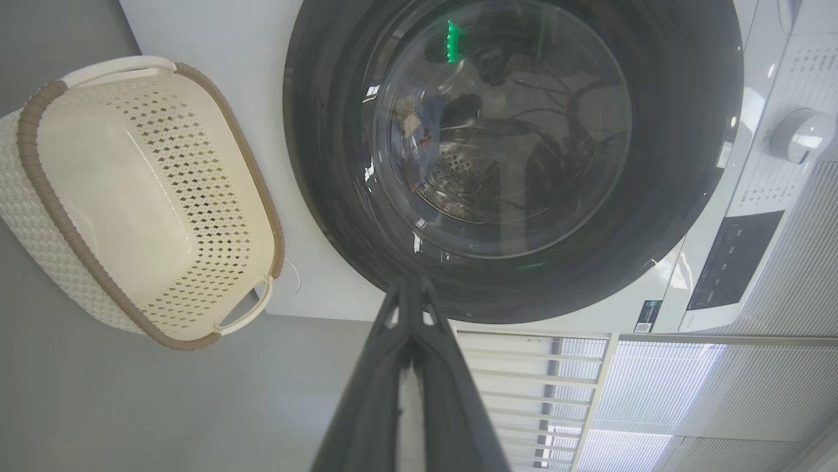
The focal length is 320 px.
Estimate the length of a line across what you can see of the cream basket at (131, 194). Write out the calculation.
Actual span ≈ 27.4 cm
Opposite edges: (71, 74), (206, 344)
Span in pixels = √((206 − 71)² + (344 − 74)²) = 302 px
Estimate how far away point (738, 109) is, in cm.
27.1
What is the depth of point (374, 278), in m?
0.451
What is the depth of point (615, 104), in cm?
33.2
